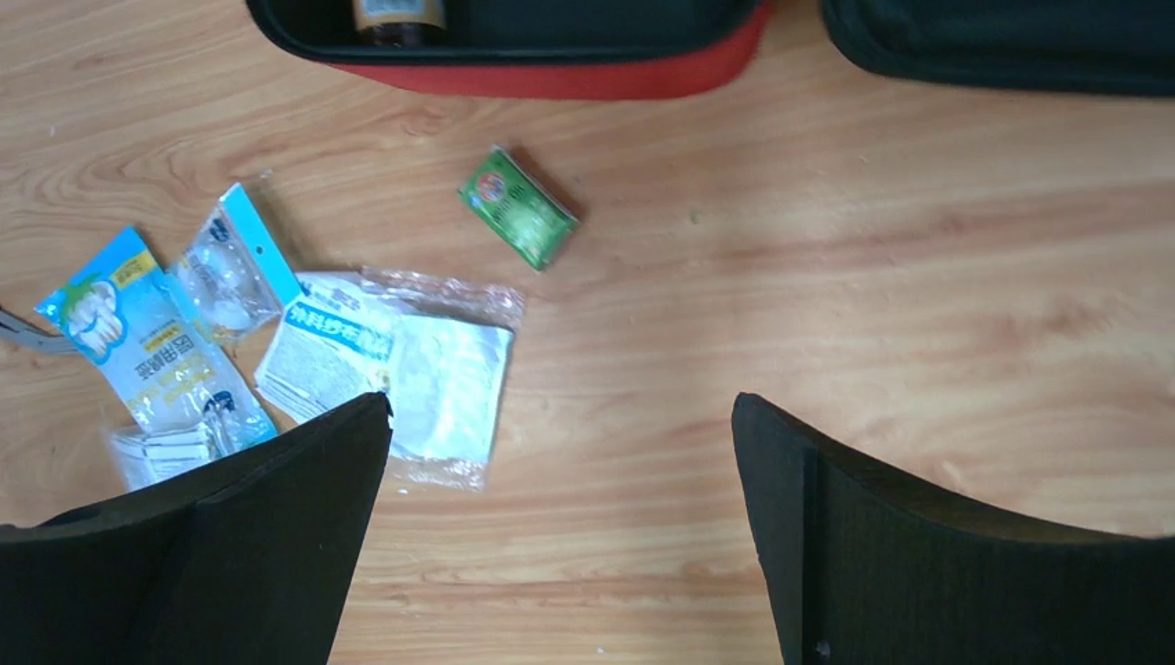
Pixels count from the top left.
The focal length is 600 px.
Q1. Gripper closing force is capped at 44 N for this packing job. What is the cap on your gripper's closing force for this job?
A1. My gripper's closing force is capped at 44 N.

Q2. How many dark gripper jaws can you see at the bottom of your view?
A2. Two

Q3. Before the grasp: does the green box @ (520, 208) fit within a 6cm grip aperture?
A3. Yes.

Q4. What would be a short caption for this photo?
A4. Medical supplies on a wooden surface

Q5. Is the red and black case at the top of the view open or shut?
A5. Open

